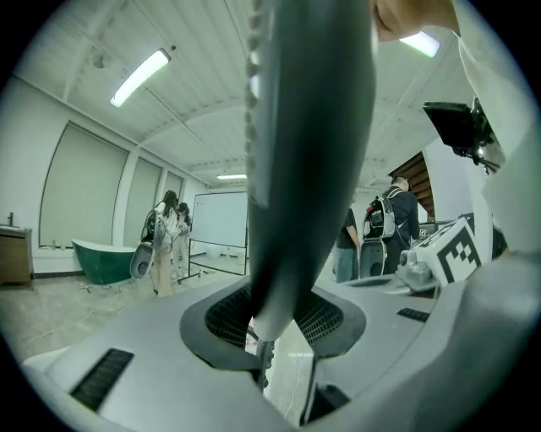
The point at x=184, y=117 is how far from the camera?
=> The point at x=184, y=117 lies at roughly 1.90 m from the camera.
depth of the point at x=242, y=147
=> The point at x=242, y=147 appears at a camera distance of 3.30 m.
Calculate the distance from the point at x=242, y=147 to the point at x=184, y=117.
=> The point at x=242, y=147 and the point at x=184, y=117 sit about 1.68 m from each other.
